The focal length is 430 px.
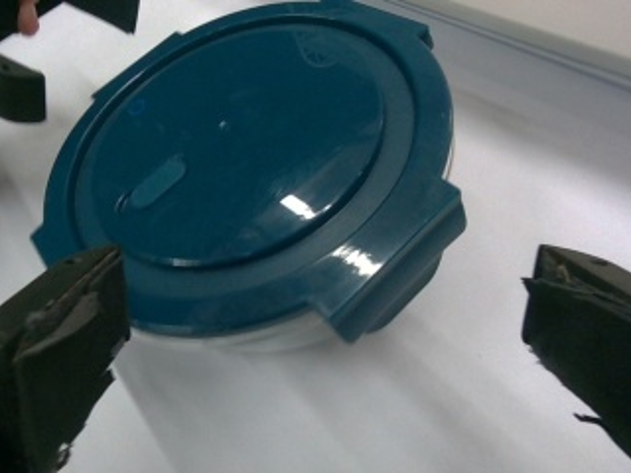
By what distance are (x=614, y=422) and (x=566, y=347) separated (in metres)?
0.013

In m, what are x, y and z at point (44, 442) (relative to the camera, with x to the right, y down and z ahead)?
(-0.040, 0.030, 0.060)

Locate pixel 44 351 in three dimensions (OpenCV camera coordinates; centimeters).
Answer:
(-4.0, 1.7, 6.0)

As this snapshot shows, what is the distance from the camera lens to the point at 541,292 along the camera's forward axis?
0.285 feet

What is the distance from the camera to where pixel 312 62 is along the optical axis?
0.154 metres

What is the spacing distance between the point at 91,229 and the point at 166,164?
0.111 ft

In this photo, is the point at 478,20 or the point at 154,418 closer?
the point at 154,418

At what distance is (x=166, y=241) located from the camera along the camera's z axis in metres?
0.130

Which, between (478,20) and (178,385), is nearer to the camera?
(178,385)

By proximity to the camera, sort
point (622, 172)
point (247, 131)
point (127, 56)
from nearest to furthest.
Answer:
1. point (247, 131)
2. point (622, 172)
3. point (127, 56)

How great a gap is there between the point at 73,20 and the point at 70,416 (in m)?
0.410

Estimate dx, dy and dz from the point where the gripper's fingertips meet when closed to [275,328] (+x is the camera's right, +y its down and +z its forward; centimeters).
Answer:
(-1.2, 1.6, 0.0)

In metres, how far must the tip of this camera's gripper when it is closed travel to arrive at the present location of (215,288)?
0.031

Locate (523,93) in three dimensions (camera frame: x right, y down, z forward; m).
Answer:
(0.103, -0.071, 0.220)

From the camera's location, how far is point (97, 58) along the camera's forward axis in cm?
32.3

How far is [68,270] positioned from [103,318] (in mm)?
11

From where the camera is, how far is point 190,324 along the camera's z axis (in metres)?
0.115

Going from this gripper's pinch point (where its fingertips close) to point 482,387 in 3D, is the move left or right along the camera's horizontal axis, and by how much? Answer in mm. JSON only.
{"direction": "right", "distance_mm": 57}

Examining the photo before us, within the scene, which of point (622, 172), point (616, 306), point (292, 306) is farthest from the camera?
point (622, 172)

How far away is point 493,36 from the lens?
0.238m

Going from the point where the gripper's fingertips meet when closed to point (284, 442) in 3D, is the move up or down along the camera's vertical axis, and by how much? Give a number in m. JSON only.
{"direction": "down", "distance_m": 0.068}

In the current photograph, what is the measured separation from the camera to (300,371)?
17.0 centimetres

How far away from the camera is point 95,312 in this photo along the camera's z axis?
72mm

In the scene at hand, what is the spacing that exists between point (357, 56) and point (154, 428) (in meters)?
0.164

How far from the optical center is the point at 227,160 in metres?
0.142

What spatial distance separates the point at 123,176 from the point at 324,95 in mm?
78

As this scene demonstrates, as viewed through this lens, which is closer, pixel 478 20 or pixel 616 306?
pixel 616 306
